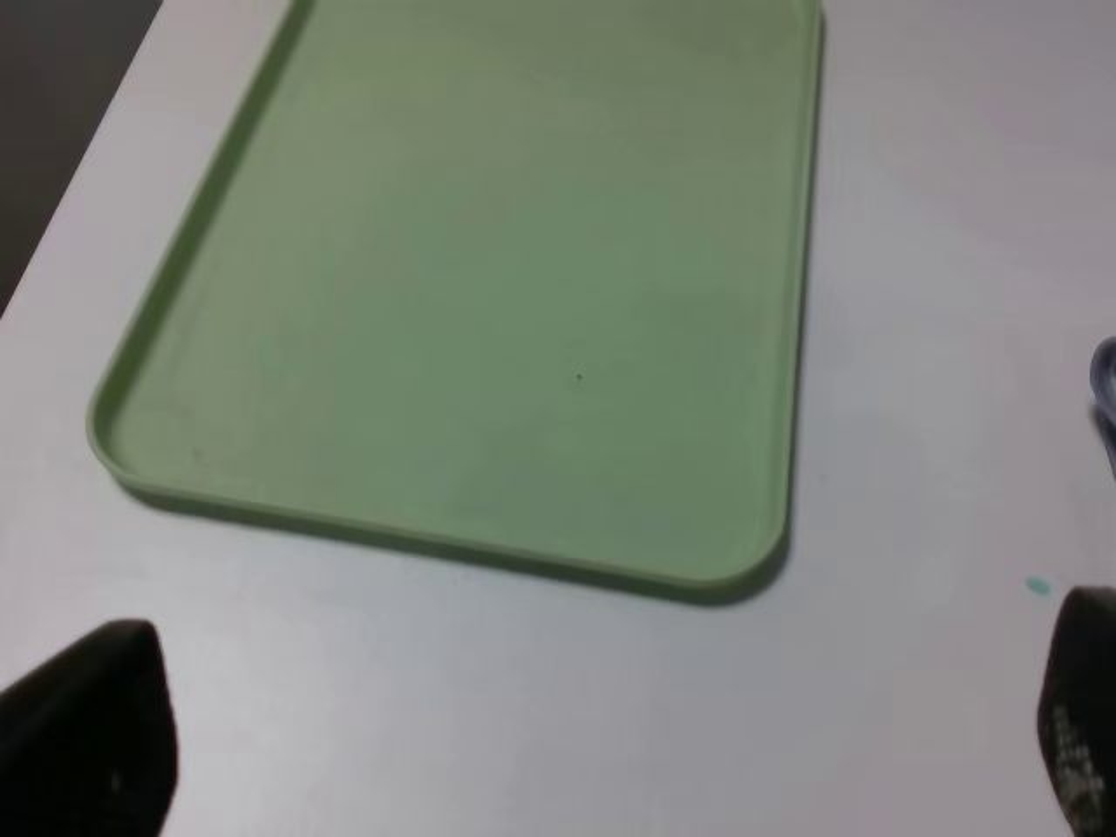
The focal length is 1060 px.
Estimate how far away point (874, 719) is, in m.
0.364
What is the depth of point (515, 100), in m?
0.531
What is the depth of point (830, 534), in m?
0.403
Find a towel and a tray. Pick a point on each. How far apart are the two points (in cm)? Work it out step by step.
Towel: at (1102, 391), depth ~ 43.3 cm
Tray: at (487, 262), depth ~ 47.0 cm
Gap in the image plane ~ 25.8 cm
Depth gap = 47.0 - 43.3 = 3.7 cm
Total distance = sqrt(gap in the image plane**2 + depth gap**2) = sqrt(25.8**2 + 3.7**2) = 26.1 cm
